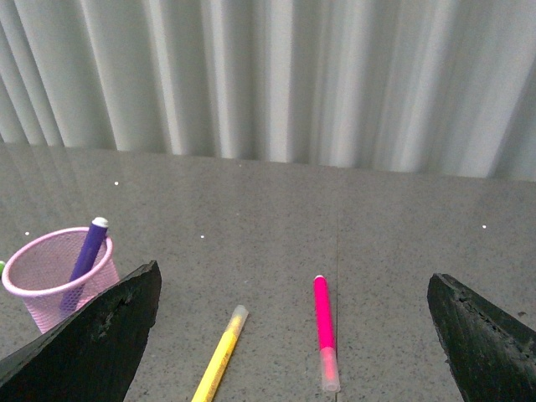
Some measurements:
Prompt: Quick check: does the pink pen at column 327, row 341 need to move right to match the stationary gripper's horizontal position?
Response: Nope

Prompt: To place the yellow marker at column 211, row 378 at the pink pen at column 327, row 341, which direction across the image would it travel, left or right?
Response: Right

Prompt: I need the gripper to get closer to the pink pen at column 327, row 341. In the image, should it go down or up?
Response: Down

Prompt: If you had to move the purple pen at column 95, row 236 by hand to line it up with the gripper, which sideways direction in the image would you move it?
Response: Right

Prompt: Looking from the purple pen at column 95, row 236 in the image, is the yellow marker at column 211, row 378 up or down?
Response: Down

